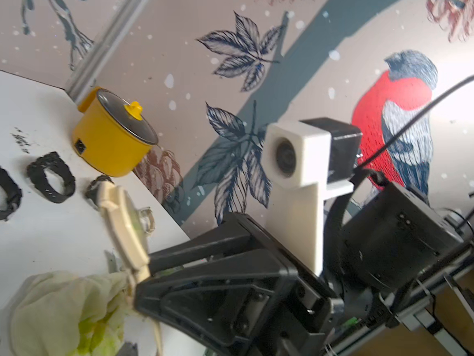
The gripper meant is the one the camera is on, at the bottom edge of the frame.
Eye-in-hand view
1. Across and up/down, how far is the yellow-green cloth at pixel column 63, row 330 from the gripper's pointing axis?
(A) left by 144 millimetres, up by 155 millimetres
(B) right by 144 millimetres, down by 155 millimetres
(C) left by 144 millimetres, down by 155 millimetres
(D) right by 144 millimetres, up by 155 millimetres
(C) left by 144 millimetres, down by 155 millimetres
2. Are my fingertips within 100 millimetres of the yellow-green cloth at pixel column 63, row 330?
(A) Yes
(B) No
(B) No
